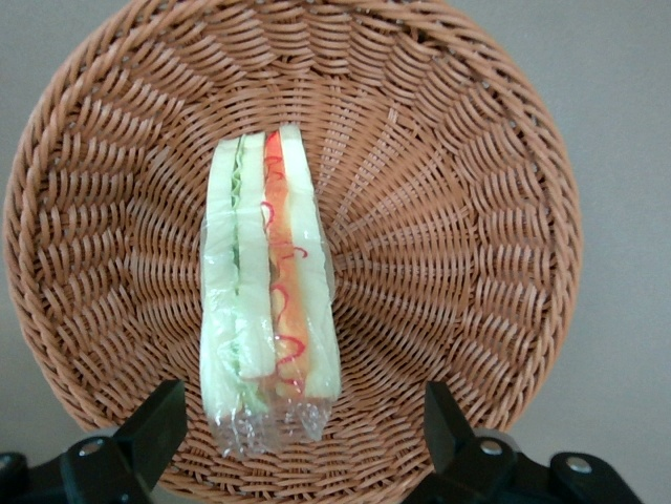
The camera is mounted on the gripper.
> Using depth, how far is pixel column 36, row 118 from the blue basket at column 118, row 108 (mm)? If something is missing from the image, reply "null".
null
> From where this photo was taken, how far away is pixel column 621, row 121 (mm)?
242mm
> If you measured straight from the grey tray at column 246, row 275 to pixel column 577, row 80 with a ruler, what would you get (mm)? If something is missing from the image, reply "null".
null
> Need depth of pixel column 38, row 236 from the camera. Give it in mm.
207mm
> Find the basket and give the pixel. If something is missing from the image, reply "null".
column 461, row 221
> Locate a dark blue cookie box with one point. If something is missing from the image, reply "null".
null
